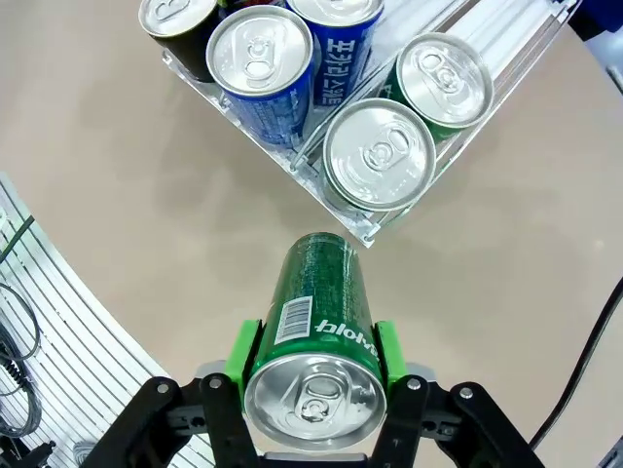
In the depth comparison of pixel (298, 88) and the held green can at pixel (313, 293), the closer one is the held green can at pixel (313, 293).
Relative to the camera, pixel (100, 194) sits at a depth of 0.298 m.
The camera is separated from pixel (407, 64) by 0.152 m.
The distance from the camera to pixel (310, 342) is 0.108 m.
